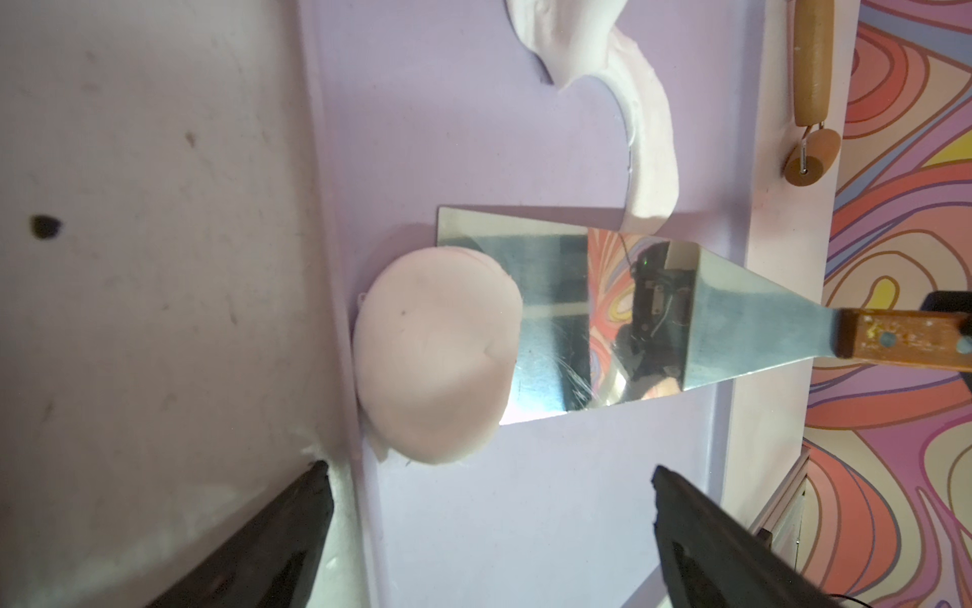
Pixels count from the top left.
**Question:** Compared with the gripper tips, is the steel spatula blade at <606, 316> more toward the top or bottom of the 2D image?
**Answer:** top

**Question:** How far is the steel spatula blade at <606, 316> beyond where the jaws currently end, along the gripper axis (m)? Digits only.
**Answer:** 0.061

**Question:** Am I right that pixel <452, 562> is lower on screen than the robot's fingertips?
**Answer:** yes

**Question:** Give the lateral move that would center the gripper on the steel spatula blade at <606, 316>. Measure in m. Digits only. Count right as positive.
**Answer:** 0.050

